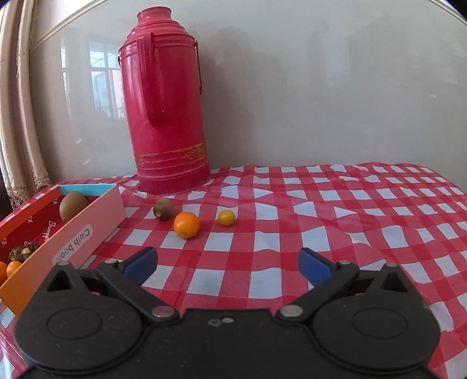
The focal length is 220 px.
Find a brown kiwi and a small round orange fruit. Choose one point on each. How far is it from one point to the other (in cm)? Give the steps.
Brown kiwi: at (163, 209), depth ≈ 29.0 cm
Small round orange fruit: at (226, 217), depth ≈ 26.8 cm
Difference in the image plane ≈ 8.7 cm
Depth difference = 29.0 - 26.8 = 2.2 cm
Straight-line distance = sqrt(difference in the image plane^2 + depth difference^2) = sqrt(8.7^2 + 2.2^2) = 9.0 cm
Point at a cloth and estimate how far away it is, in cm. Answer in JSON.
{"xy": [370, 215], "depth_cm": 24.0}
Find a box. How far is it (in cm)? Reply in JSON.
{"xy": [52, 238], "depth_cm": 17.1}
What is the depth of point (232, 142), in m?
0.476
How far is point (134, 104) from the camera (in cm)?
31.7
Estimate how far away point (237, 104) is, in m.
0.439
